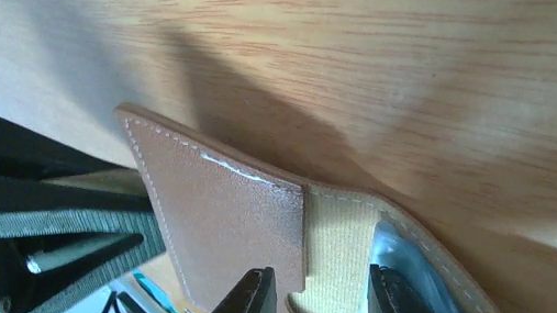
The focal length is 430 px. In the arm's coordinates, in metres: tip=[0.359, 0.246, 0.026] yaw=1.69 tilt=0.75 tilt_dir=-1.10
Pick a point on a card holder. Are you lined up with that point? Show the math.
Card holder: pixel (219, 208)
Spot straight below the gripper: (354, 258)
Gap right in the picture ~ -0.038 m
Gap up in the picture ~ -0.003 m
Picture right, in the arm's axes = (cos(yaw), sin(yaw)) = (cos(1.69), sin(1.69)) = (-0.119, 0.993)
Picture up, in the arm's axes = (-sin(yaw), cos(yaw)) = (-0.993, -0.119)
Move = gap right * picture right + gap up * picture up = -0.038 * (-0.119, 0.993) + (-0.003) * (-0.993, -0.119) = (0.008, -0.037) m
Target = tip + move = (0.359, 0.246) + (0.008, -0.037) = (0.367, 0.209) m
Length of the move = sqrt(0.008**2 + (-0.037)**2) = 0.038 m
Lined up (within 0.02 m)? 0.038 >= 0.02, so no
